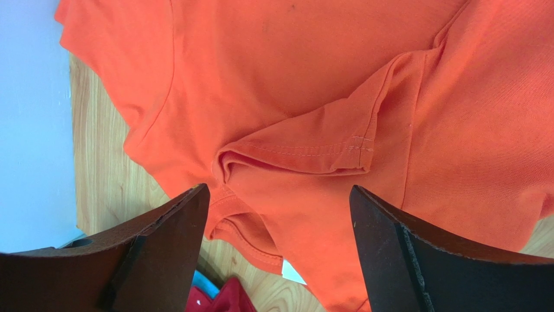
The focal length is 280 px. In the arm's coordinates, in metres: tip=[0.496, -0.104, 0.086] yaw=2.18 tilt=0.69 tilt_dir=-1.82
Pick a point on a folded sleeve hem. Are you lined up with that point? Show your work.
Folded sleeve hem: pixel (305, 153)
Going straight down, the gripper lands at: (313, 165)
Gap right in the picture ≈ -0.009 m
Gap up in the picture ≈ 0.005 m
Picture right, in the arm's axes = (cos(yaw), sin(yaw)) = (cos(2.18), sin(2.18)) = (-0.572, 0.820)
Picture up, in the arm's axes = (-sin(yaw), cos(yaw)) = (-0.820, -0.572)
Move = gap right · picture right + gap up · picture up = -0.009 · (-0.572, 0.820) + 0.005 · (-0.820, -0.572) = (0.001, -0.010) m
Goal = tip + move = (0.496, -0.104) + (0.001, -0.010) = (0.497, -0.114) m
Length of the move = √(0.001² + (-0.010)²) = 0.010 m
Lined up (within 0.02 m)? 0.010 < 0.02, so yes
